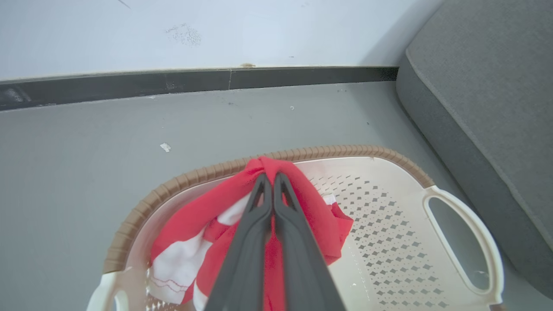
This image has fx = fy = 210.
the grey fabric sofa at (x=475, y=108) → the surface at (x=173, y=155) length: 48.8 cm
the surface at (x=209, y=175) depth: 16.5 cm
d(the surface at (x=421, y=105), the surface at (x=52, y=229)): 61.2 cm
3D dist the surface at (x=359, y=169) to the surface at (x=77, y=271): 33.4 cm
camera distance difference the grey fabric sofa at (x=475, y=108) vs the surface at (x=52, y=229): 10.8 cm
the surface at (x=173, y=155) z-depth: 31.7 cm
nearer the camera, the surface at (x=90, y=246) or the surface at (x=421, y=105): the surface at (x=90, y=246)
